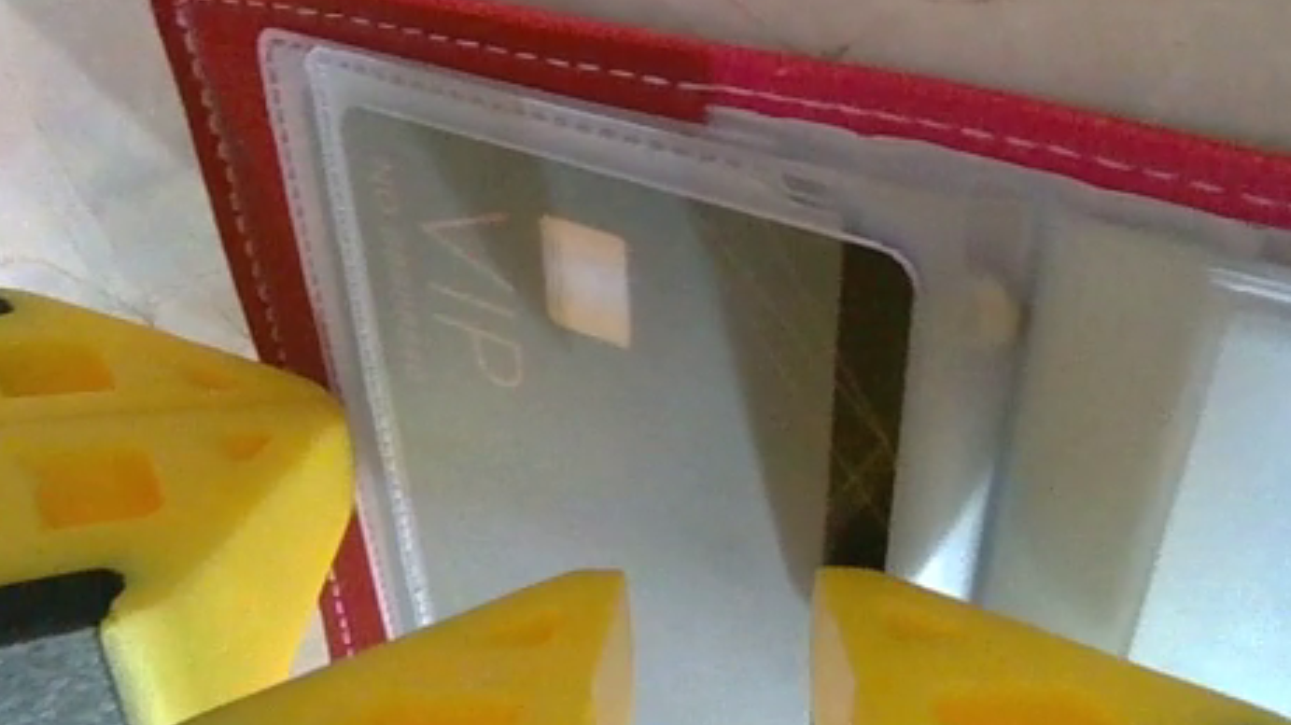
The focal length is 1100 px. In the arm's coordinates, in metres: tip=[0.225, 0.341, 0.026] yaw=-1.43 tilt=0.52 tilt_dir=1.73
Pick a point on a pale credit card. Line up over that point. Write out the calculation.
Pale credit card: at (631, 404)
Spot straight below the gripper: (766, 558)
Gap right in the picture: about -0.014 m
Gap up in the picture: about 0.012 m
Picture right, in the arm's axes = (cos(yaw), sin(yaw)) = (cos(-1.43), sin(-1.43)) = (0.140, -0.990)
Picture up, in the arm's axes = (-sin(yaw), cos(yaw)) = (0.990, 0.140)
Move = gap right * picture right + gap up * picture up = -0.014 * (0.140, -0.990) + 0.012 * (0.990, 0.140) = (0.010, 0.016) m
Target = tip + move = (0.225, 0.341) + (0.010, 0.016) = (0.235, 0.357) m
Distance to move = sqrt(0.010^2 + 0.016^2) = 0.019 m
Lined up already (within 0.02 m)? 0.019 < 0.02, so yes
